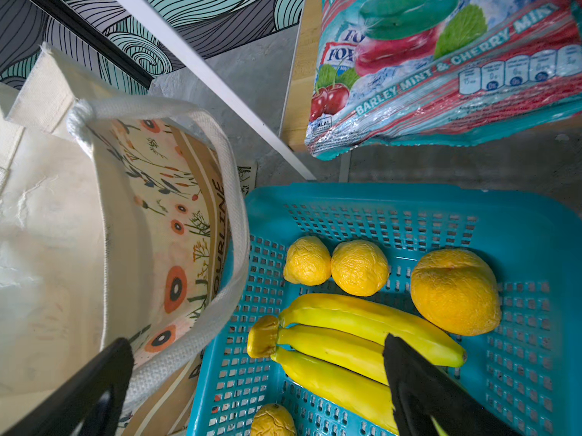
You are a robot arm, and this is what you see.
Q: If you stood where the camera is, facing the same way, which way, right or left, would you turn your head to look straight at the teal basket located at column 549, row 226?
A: right
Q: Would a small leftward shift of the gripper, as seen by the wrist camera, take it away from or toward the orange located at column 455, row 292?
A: away from
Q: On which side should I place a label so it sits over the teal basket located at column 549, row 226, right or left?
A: right
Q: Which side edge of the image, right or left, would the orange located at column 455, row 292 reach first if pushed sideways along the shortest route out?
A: right
